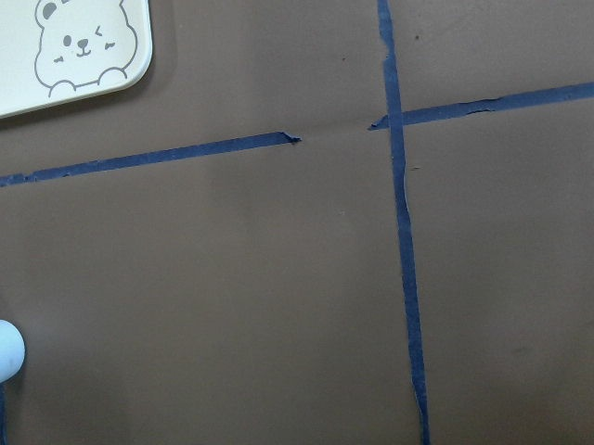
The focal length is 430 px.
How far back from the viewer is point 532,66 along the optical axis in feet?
0.963

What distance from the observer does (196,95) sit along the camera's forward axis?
14.19 inches

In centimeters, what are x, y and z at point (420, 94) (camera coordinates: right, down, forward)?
(8.9, -9.3, 31.2)

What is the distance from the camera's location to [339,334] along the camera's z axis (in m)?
0.328

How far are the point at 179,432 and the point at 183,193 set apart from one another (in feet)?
0.666

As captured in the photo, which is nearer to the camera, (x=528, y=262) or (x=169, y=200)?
(x=528, y=262)

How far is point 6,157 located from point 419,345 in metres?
0.412

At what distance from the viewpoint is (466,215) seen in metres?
0.304

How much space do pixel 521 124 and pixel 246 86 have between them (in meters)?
0.207

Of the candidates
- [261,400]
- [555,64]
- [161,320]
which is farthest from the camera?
[161,320]

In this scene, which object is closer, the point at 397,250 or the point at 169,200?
the point at 397,250

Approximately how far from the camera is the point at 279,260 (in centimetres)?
34.1

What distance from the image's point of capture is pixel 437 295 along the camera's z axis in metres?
0.309

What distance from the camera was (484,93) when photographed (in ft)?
0.988

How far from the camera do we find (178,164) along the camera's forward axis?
364 mm

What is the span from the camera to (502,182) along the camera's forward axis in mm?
298

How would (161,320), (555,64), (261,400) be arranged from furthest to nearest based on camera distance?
1. (161,320)
2. (261,400)
3. (555,64)

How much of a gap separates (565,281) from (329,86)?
0.711 ft

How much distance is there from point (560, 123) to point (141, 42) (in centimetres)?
33.5

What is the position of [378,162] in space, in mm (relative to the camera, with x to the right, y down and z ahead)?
(60, -44, 321)

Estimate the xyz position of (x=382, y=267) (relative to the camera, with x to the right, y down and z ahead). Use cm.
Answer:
(6.3, 3.5, 32.0)

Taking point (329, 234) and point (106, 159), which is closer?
point (329, 234)

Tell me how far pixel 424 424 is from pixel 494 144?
20.7cm
